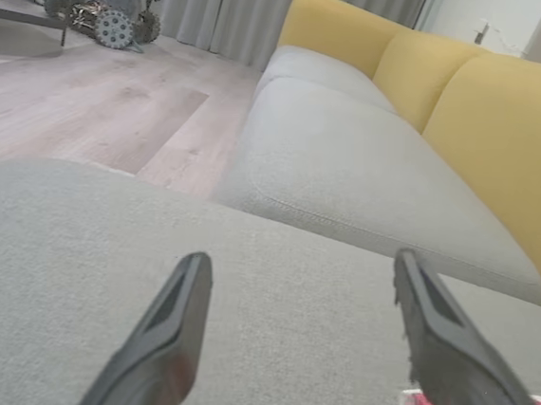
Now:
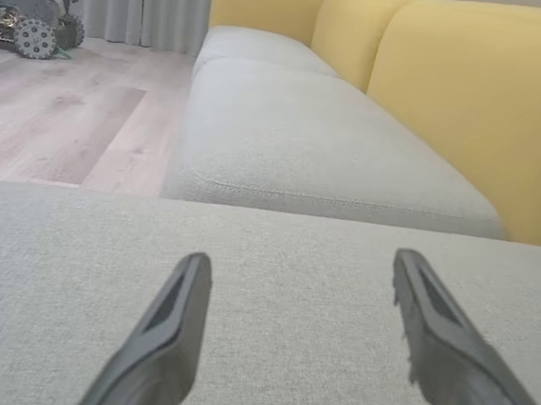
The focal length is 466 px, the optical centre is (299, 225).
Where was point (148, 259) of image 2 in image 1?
[215, 264]
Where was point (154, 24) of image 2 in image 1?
[226, 33]
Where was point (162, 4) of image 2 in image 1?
[237, 15]
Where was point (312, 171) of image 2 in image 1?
[367, 204]
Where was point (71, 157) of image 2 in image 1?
[130, 147]
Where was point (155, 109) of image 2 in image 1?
[213, 114]
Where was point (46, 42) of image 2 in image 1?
[124, 34]
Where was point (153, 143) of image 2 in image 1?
[207, 147]
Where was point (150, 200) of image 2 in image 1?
[217, 207]
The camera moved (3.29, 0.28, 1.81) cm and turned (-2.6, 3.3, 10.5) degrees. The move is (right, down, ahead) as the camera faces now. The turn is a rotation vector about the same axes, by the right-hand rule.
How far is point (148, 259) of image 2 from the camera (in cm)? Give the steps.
In image 1: (215, 264)
Lens distortion: small
Without the rotation = (215, 264) rotated by (2.6, -3.3, -10.5) degrees = (194, 260)
Parallax in x = 194 - 148 = 46 px
Pixels from centre = 194 - 299 = -105 px
Depth = (focal length * move right - pixels from centre * move ahead) / parallax = (466 * 3.29 - (-105) * 1.81) / 46 = (1533.14 - (-190.05)) / 46 = 1723.19 / 46 = 37.5 cm
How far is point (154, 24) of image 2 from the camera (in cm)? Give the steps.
In image 1: (226, 33)
Lens distortion: small
Without the rotation = (226, 33) rotated by (2.6, -3.3, -10.5) degrees = (160, 25)
Parallax in x = 160 - 154 = 6 px, too small to triangulate
Estimated depth ~ 336.5 cm
